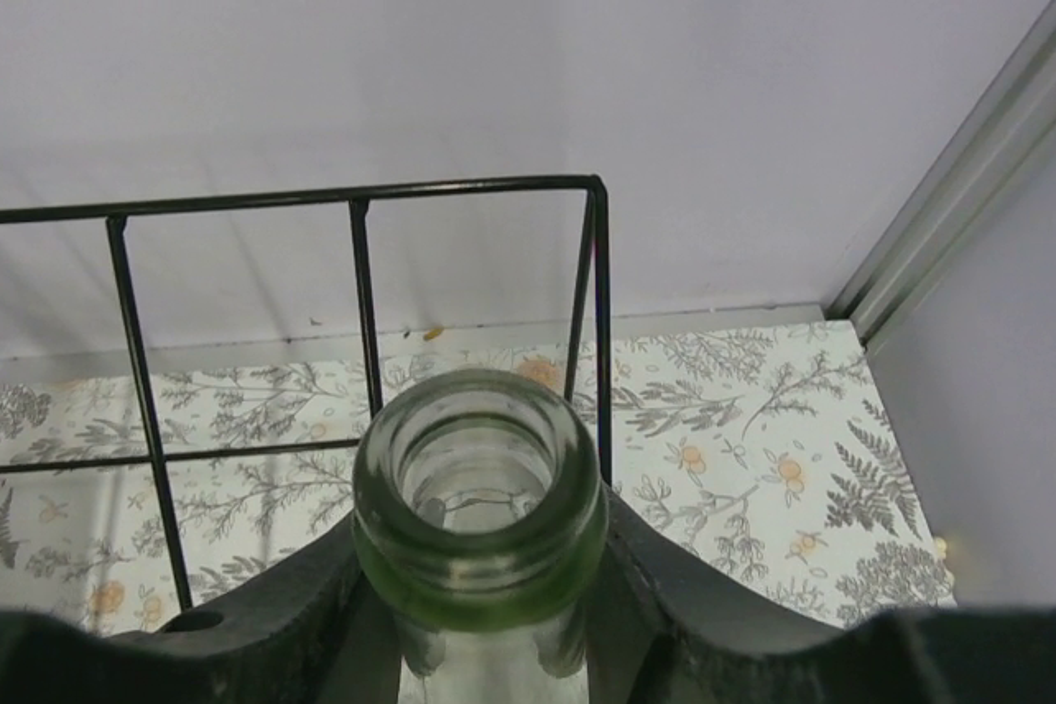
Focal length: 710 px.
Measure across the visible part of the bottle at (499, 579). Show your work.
Physical size ≈ 3.0 cm
Edges: (371, 581), (593, 578)
Apparent size = √((593 - 371)² + (581 - 578)²) = 222 px
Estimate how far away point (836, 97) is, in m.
0.333
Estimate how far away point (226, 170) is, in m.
0.342
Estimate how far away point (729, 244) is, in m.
0.427
